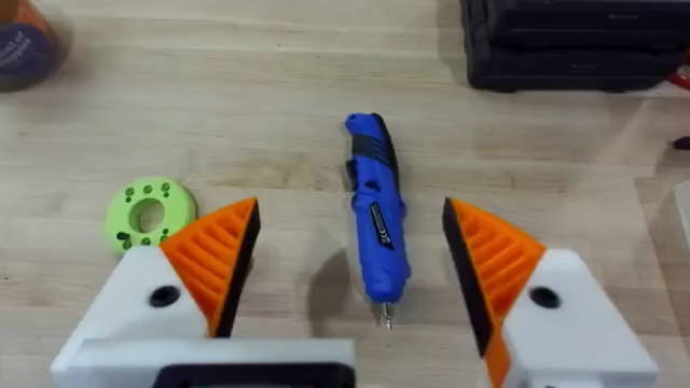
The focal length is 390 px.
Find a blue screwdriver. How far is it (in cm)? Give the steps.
Position in the image: (375, 233)
Endpoints: (364, 113), (393, 313)
Apparent size = √((393 - 364)² + (313 - 113)²) = 202 px
Physical size ≈ 21.1 cm
Depth = focal length × physical size / apparent size = 390 × 21.1 / 202 = 40.7 cm
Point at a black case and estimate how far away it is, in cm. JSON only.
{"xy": [570, 43], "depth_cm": 41.2}
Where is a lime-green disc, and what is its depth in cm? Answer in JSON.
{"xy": [150, 211], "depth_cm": 43.2}
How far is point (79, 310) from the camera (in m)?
0.402
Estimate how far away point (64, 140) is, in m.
0.462
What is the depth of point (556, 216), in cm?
43.1
